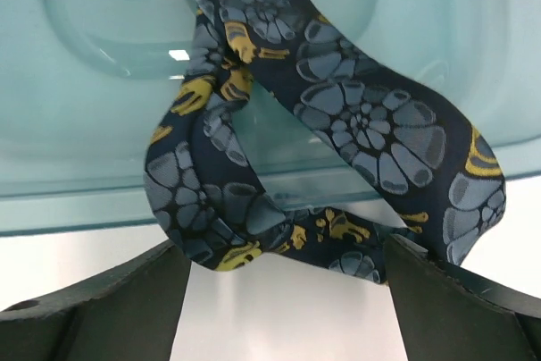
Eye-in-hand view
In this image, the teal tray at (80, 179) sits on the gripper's left.
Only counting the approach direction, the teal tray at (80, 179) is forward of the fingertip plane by 0.046 meters.
